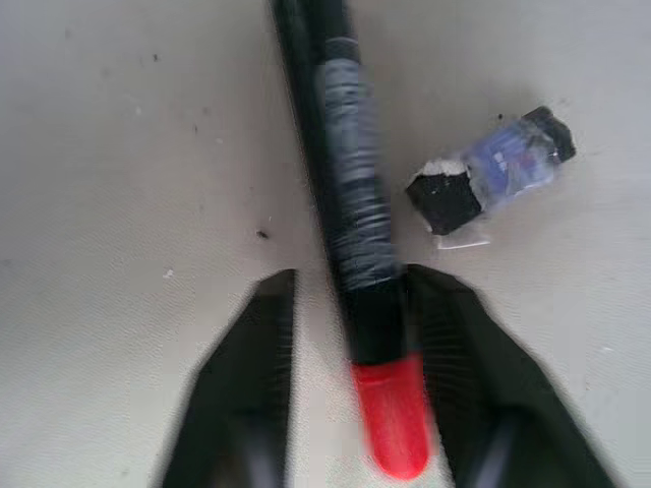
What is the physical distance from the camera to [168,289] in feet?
0.344

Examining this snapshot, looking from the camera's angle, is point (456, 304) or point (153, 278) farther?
point (153, 278)

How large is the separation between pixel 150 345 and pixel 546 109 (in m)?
0.121

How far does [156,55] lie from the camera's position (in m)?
0.103

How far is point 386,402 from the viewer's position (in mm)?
95

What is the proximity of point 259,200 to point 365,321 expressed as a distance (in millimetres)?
41

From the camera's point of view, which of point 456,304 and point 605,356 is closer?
point 456,304

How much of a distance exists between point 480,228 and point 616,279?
4.4 centimetres

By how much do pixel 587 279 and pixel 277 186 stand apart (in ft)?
0.298

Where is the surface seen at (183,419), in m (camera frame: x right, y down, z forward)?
(-0.021, 0.028, 0.062)

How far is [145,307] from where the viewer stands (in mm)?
104

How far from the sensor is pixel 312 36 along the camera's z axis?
86 millimetres

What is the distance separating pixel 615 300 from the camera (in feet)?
0.373

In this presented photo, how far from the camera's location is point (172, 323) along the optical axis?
0.105m

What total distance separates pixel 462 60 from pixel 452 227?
4.7cm

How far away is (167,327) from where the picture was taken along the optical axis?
10.5cm

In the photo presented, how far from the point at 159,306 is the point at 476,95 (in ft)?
0.338

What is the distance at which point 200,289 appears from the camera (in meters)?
0.105

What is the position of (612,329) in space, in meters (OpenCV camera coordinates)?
(0.085, 0.025, 0.114)

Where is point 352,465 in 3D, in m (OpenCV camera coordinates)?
(0.009, 0.061, 0.108)

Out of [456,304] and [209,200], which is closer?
[456,304]
